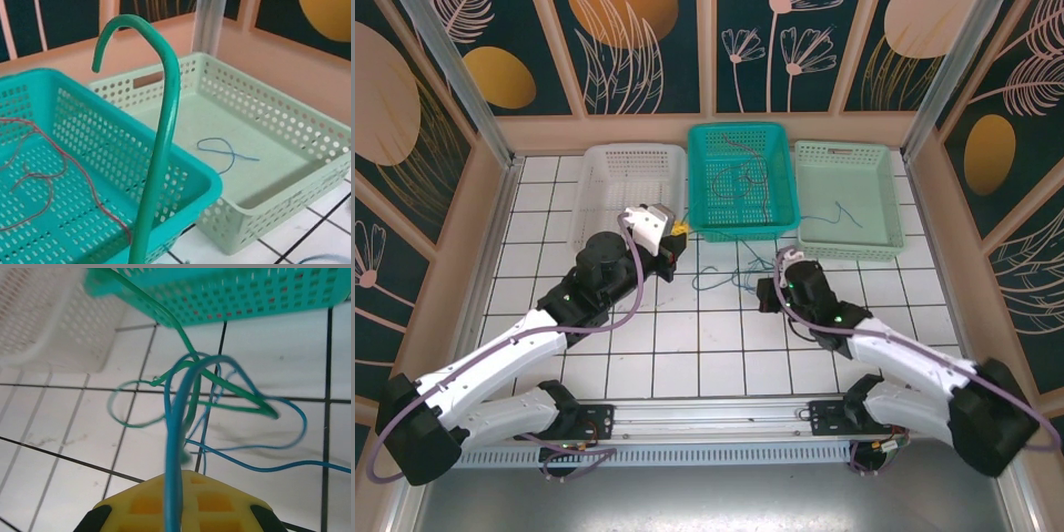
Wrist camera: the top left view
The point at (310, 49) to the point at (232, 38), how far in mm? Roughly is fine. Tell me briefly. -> Looks like 170 mm.
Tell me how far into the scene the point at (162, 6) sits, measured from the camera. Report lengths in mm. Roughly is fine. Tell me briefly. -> Approximately 780 mm.
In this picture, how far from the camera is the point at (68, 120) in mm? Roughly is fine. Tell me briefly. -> 578 mm or so.
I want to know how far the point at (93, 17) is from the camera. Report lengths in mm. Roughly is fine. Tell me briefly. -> It's about 671 mm away.
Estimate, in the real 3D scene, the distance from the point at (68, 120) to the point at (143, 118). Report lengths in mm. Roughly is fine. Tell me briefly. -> 154 mm or so.
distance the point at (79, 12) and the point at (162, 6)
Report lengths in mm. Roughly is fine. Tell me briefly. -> The distance is about 192 mm.
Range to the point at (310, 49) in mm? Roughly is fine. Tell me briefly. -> 764 mm, roughly.
